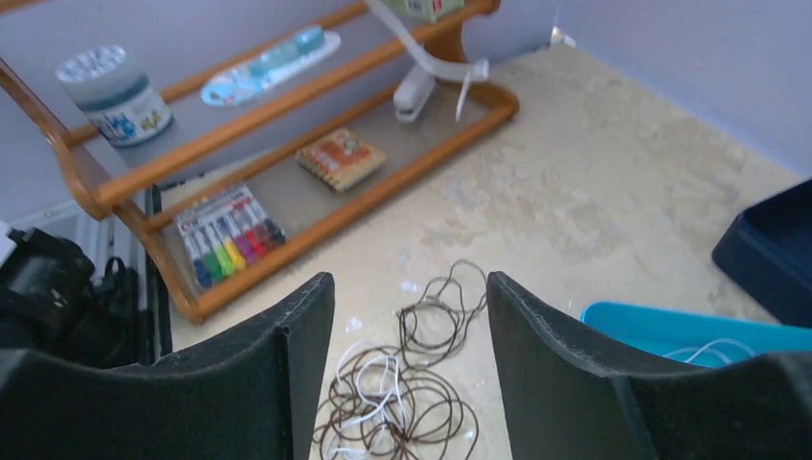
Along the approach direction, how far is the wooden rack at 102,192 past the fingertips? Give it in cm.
About 16.6 cm
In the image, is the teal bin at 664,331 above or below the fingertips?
Below
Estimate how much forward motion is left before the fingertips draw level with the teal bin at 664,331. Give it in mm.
About 73 mm
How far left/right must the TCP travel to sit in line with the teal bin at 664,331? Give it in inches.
8.3 in right
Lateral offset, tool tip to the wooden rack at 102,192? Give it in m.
0.263 m left
